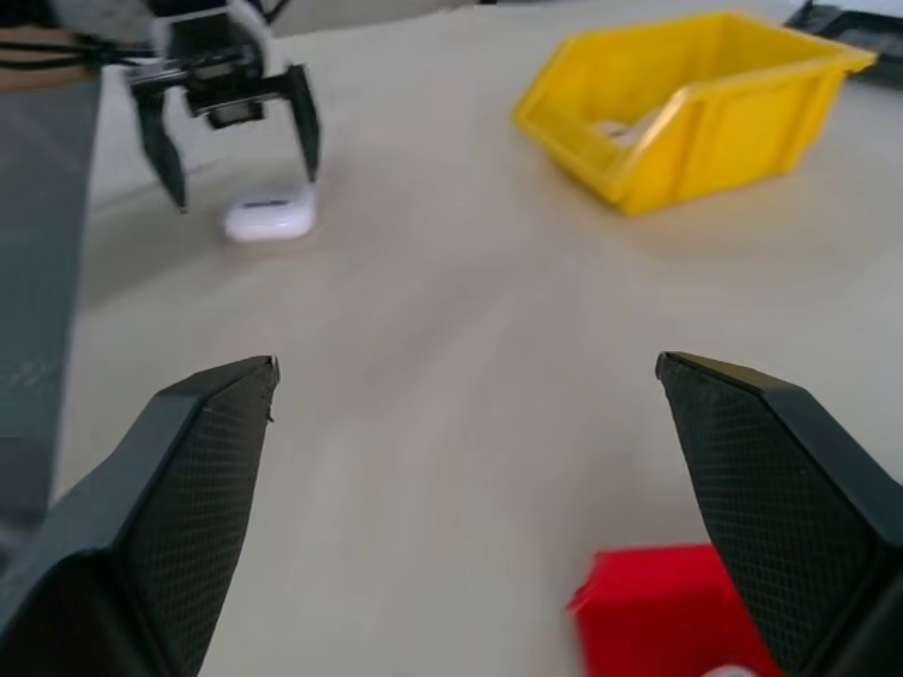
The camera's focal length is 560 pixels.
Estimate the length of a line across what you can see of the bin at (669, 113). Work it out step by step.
True size ≈ 19.3 cm
Edges: (529, 136), (840, 86)
Apparent size = sqrt((840 - 529)^2 + (136 - 86)^2) = 315 px
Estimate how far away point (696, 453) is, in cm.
9.0
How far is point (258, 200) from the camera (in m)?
0.360
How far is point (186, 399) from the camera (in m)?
0.073
